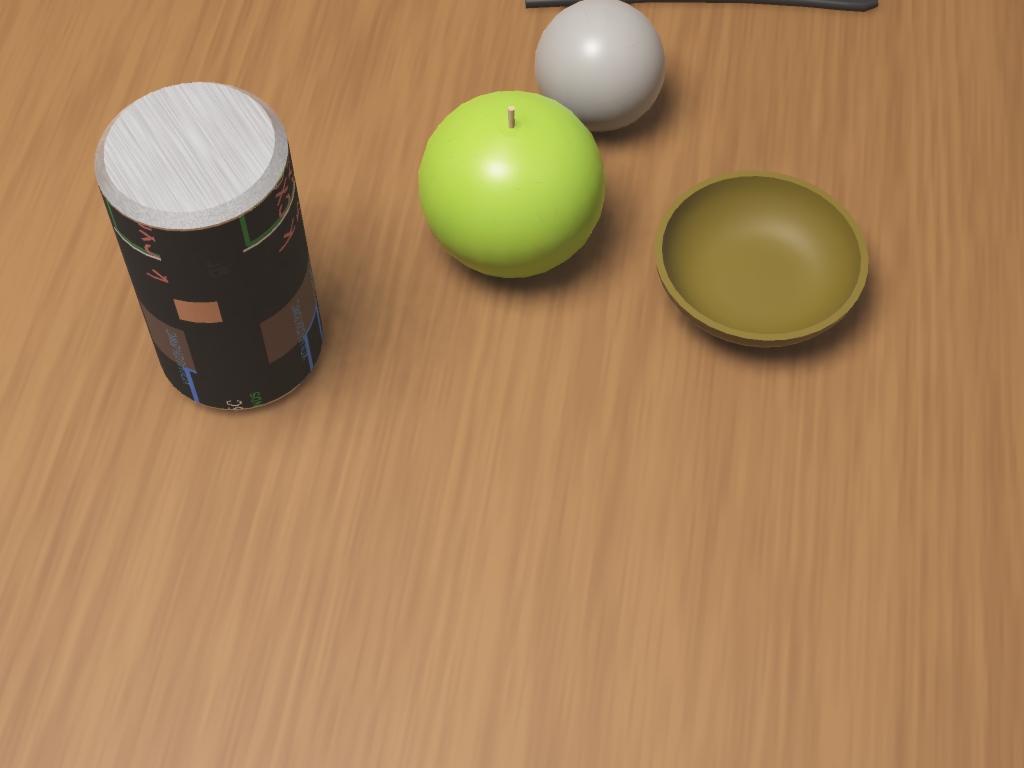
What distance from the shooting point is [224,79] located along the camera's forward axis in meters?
0.718

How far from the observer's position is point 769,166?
68.9cm

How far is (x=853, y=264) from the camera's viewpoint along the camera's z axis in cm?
63.9

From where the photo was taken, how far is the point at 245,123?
0.542 metres

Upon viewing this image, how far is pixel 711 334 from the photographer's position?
623 mm

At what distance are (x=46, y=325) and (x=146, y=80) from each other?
0.452 feet

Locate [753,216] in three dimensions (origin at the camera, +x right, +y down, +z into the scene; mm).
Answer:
(102, -71, 664)

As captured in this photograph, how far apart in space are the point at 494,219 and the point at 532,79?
13.5 cm

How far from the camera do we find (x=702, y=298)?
0.645m

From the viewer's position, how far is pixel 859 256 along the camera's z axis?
634mm

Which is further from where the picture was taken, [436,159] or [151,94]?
[436,159]

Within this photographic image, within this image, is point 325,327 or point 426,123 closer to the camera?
point 325,327

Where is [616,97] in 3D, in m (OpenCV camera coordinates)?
(0.044, -0.120, 0.662)

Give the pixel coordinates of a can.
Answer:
[213, 241]

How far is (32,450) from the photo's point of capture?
61.3 cm

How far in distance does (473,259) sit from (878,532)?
18.8 centimetres

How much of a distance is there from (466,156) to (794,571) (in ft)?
0.657
